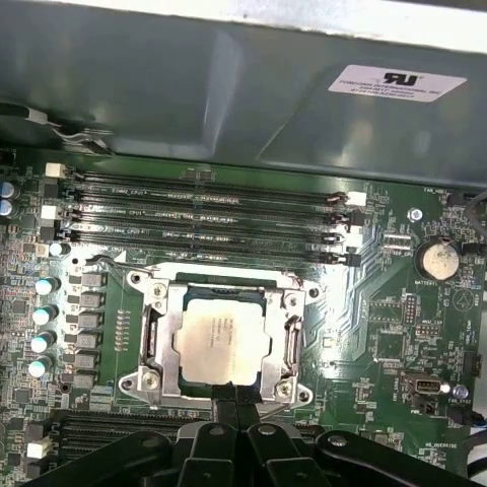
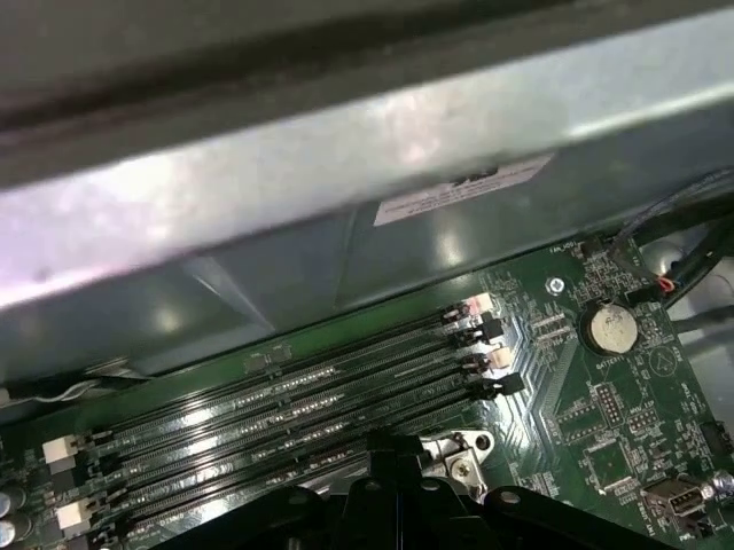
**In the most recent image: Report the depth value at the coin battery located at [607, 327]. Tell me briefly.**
The depth is 0.182 m.

